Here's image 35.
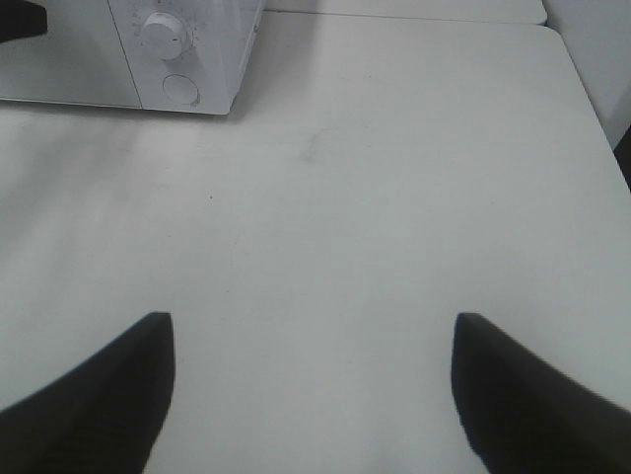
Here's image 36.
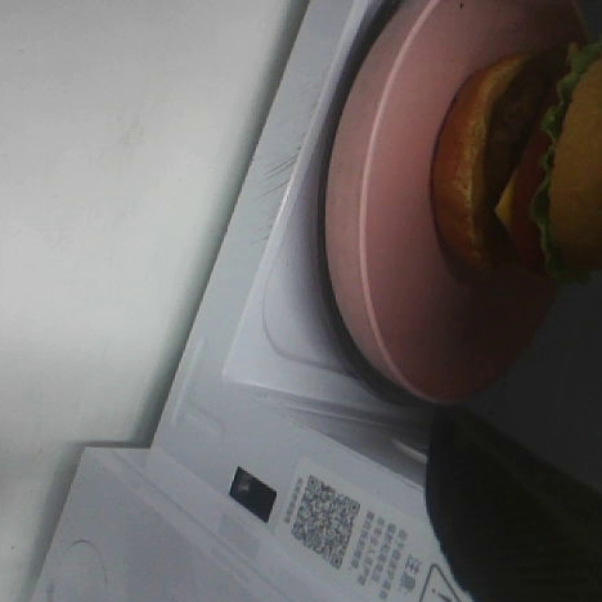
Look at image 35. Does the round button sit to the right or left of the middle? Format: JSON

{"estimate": "left"}

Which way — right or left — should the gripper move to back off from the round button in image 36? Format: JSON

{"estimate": "right"}

